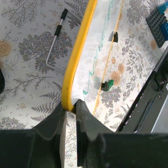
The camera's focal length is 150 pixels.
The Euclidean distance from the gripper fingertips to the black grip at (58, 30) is 24.9 centimetres.
